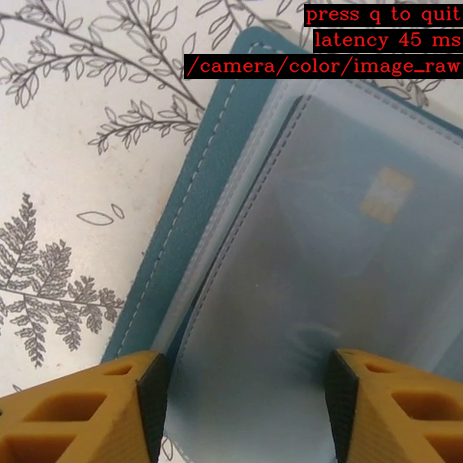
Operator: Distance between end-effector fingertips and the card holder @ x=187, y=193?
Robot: 1.8 in.
